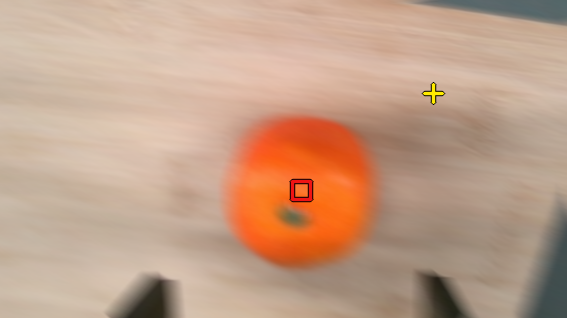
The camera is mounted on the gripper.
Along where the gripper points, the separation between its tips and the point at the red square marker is 0.016 m.
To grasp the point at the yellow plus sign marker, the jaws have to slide right.
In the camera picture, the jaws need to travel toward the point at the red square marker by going up.
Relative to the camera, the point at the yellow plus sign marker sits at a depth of 0.219 m.
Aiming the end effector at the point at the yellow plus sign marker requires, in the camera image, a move up.
